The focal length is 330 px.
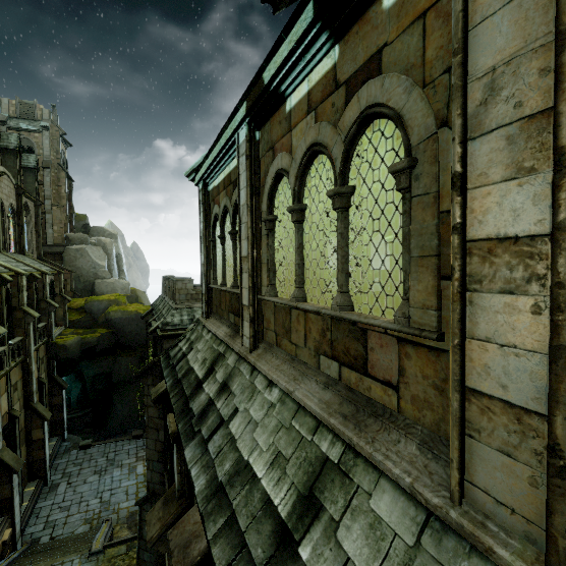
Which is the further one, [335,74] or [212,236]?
[212,236]

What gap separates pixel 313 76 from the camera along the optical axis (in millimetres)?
3719

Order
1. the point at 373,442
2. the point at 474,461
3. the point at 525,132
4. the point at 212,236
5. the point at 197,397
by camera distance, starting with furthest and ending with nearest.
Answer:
the point at 212,236
the point at 197,397
the point at 373,442
the point at 474,461
the point at 525,132

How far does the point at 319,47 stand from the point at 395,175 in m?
1.89

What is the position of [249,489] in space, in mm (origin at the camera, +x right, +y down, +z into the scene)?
(-363, 2206, 3486)

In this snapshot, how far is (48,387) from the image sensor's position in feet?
84.5

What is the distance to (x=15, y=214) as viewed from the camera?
28.9 meters

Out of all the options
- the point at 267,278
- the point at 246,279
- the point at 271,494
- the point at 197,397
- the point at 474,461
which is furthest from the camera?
the point at 197,397

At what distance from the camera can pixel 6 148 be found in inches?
1141

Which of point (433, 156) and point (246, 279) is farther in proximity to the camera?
point (246, 279)

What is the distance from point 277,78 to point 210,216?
5.06 m

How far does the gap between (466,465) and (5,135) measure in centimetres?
4052

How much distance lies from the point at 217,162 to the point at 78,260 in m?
38.6

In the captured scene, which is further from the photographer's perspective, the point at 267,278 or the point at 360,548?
the point at 267,278

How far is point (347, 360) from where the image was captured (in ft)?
10.9

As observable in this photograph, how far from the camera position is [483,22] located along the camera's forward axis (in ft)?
5.96

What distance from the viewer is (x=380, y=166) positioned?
440 inches

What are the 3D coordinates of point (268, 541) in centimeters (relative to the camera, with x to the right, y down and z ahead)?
(-14, 228, 289)

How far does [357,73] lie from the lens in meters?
3.01

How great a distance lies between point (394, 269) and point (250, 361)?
8.54m

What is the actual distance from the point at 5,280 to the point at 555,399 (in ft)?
75.5

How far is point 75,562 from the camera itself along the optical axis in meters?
13.3

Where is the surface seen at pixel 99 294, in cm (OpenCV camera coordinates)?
(-2232, 141, 3833)
